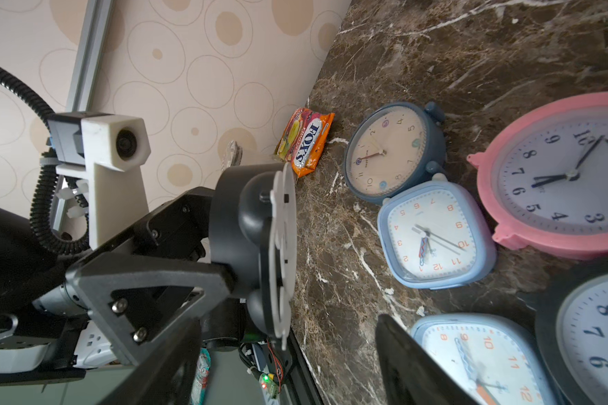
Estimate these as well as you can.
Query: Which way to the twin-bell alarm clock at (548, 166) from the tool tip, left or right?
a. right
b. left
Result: a
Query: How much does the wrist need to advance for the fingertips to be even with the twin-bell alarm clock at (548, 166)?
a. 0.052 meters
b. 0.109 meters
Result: b
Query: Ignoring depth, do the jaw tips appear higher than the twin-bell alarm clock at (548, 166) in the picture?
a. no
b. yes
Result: a
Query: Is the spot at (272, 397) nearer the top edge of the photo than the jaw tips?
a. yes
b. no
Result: b
